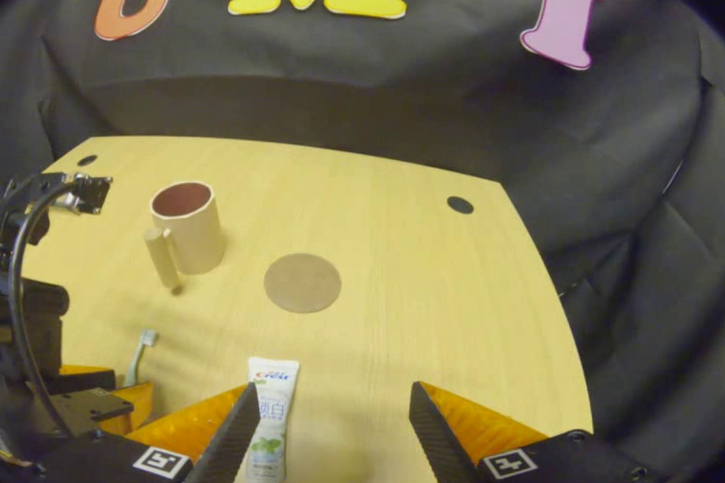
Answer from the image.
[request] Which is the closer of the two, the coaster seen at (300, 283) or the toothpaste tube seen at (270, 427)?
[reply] toothpaste tube
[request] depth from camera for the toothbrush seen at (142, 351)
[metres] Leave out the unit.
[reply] 0.287
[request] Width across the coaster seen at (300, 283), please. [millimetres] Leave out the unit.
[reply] 94
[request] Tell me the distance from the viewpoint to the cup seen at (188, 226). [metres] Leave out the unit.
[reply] 0.304
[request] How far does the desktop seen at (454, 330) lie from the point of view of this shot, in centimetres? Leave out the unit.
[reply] 34.8
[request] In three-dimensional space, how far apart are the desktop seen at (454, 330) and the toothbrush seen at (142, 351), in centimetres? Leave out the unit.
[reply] 35.4
